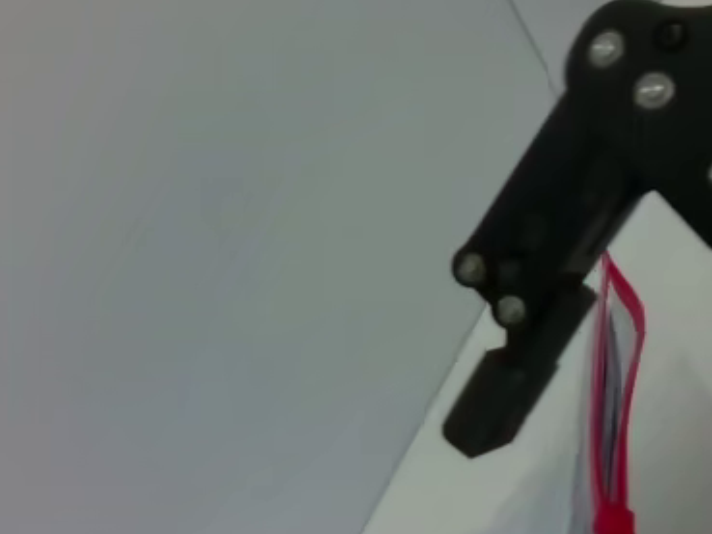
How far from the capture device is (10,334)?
1.239 ft

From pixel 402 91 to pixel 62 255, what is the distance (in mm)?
190

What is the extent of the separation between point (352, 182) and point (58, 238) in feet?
0.477

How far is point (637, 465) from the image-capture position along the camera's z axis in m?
0.441

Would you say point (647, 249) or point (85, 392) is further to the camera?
point (647, 249)

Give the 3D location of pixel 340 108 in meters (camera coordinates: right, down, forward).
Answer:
(-0.006, -0.066, 0.492)

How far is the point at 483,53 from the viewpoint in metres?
0.564

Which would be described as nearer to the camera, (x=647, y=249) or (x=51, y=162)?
(x=51, y=162)

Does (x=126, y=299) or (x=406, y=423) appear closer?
(x=126, y=299)

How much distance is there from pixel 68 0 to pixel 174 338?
124mm

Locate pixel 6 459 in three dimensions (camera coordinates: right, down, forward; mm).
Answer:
(-113, 62, 374)

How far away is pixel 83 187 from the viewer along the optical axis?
0.400m

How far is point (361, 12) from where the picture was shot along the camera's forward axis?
0.504 meters

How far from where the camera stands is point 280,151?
0.467 metres

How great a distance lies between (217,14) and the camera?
0.446 m

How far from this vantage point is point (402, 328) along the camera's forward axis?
51.6cm

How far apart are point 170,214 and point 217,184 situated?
2.5 centimetres

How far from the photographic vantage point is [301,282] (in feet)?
1.551

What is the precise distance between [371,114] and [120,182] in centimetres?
13.5

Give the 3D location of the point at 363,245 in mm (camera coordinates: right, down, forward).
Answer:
(3, -9, 500)
